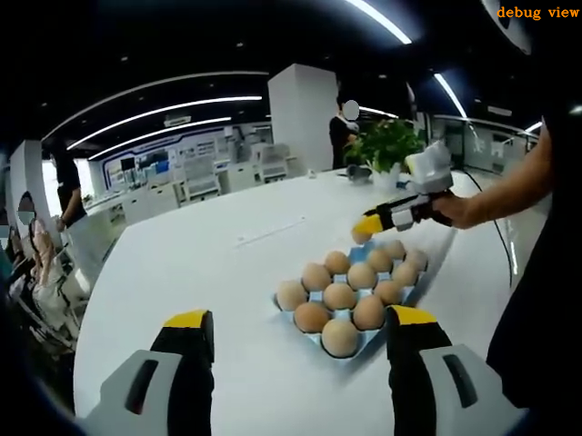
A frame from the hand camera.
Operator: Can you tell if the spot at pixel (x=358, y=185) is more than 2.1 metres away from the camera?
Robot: no
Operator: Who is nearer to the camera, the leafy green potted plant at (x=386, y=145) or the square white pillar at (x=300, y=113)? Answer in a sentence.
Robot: The leafy green potted plant is nearer.
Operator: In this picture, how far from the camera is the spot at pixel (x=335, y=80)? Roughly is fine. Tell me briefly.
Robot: Roughly 3.1 metres from the viewpoint.
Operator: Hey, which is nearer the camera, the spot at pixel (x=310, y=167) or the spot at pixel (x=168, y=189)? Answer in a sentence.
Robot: The spot at pixel (x=168, y=189) is nearer the lens.
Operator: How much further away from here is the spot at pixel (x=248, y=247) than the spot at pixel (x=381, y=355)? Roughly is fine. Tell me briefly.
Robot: Estimated 0.3 metres.
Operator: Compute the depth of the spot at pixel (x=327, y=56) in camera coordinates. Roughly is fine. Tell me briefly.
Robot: About 2.6 metres.
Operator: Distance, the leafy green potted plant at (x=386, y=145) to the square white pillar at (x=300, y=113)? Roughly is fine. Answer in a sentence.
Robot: It comes to 2.7 metres.
